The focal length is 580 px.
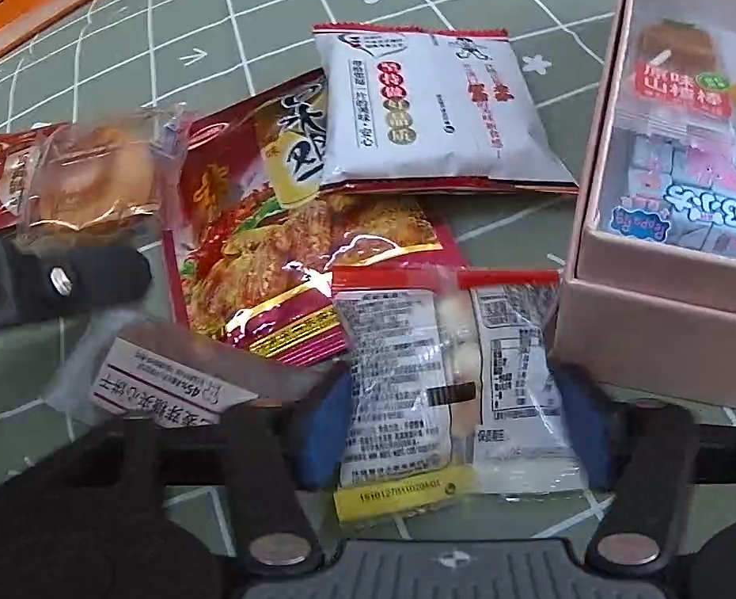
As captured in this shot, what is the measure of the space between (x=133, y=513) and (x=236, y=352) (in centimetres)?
11.6

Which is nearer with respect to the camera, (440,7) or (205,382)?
(205,382)

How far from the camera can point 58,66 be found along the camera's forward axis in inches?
12.20

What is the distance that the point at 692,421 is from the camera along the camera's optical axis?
3.22 inches

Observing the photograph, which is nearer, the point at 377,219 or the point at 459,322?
the point at 459,322

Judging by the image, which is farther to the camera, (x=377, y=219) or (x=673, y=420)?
(x=377, y=219)

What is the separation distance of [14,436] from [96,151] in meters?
0.12

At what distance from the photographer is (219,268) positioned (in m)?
0.20

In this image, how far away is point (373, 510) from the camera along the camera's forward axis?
5.63 inches

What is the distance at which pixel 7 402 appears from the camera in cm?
19.5

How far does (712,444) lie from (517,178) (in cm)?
12.3

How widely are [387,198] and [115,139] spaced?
0.398ft

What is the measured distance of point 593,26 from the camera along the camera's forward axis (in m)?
0.24

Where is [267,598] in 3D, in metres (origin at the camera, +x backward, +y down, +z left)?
(-0.054, 0.030, 0.011)

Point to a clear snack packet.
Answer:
(446, 382)

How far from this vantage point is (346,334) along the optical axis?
0.16 m

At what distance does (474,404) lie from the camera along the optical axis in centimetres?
14.9

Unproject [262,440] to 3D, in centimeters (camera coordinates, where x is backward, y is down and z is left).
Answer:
(-8.6, 2.1, 1.6)
